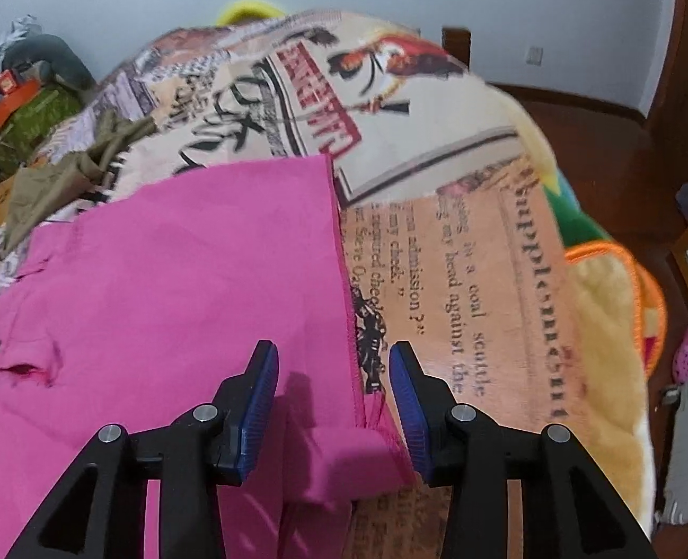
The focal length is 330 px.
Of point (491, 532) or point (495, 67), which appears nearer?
point (491, 532)

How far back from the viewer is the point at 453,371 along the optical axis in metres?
0.150

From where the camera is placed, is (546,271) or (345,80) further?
(345,80)

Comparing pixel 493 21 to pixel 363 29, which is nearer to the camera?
pixel 363 29

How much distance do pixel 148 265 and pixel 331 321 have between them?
132mm

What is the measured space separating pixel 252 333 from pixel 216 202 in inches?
4.52

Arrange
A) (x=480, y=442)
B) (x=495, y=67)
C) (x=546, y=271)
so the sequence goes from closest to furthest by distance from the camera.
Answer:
1. (x=480, y=442)
2. (x=546, y=271)
3. (x=495, y=67)

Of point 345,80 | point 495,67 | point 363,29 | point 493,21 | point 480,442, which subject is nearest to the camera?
point 480,442

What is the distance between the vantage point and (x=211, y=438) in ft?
0.225

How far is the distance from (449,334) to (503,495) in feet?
0.377

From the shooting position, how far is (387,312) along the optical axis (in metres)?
0.175

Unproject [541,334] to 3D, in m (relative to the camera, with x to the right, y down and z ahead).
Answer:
(0.102, 0.029, 0.146)

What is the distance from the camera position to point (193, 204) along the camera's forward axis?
22.2 cm

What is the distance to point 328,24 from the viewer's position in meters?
0.356

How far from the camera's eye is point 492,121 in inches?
8.52

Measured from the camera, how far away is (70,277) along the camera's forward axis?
0.191 metres

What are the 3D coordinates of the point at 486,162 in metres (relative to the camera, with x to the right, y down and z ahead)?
(0.098, -0.079, 0.200)

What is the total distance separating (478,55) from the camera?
1.134m

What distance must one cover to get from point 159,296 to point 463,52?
80.8cm

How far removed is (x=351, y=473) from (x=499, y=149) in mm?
218

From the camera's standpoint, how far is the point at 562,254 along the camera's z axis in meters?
0.161

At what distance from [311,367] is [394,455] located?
5.7 cm

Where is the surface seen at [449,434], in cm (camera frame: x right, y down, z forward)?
(2.6, 3.8, 7.2)
